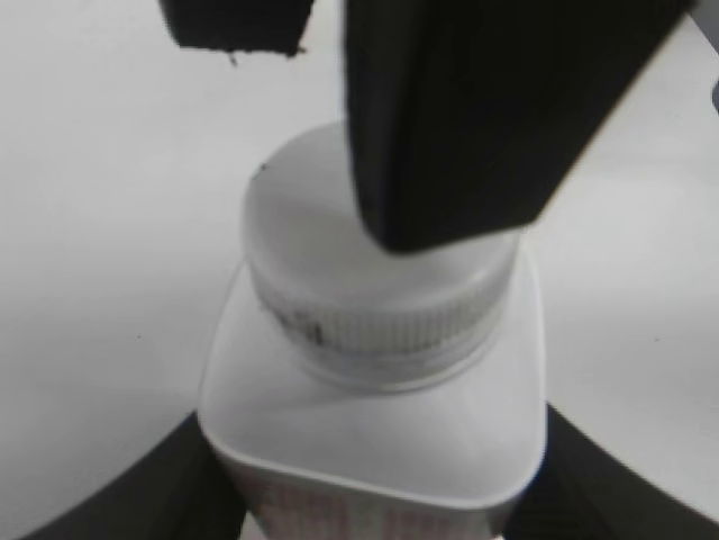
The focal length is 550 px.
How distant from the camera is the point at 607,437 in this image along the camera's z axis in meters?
0.158

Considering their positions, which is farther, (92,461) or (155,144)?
(155,144)

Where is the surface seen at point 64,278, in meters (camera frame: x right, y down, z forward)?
(-0.102, 0.008, 0.190)

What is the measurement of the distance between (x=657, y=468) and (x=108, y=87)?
0.830 feet

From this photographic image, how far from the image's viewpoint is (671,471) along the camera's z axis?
0.503 ft

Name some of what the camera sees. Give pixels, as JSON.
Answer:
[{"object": "bottle", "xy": [372, 433]}]

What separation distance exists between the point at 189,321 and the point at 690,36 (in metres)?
0.268

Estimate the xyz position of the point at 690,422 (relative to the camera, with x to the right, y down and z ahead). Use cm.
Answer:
(9.5, 4.9, 16.2)

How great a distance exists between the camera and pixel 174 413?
6.45 inches

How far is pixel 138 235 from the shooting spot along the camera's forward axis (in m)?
0.201

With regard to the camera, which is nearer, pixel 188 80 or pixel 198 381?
pixel 198 381

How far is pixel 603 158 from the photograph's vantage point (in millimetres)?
221

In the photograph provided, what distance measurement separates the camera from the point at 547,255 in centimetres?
19.2

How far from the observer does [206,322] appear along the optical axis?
18.2 cm

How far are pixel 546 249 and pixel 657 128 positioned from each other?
0.086 m

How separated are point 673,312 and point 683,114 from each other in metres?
0.103

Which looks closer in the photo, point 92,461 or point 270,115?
point 92,461

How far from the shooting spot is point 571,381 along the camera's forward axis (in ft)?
0.550
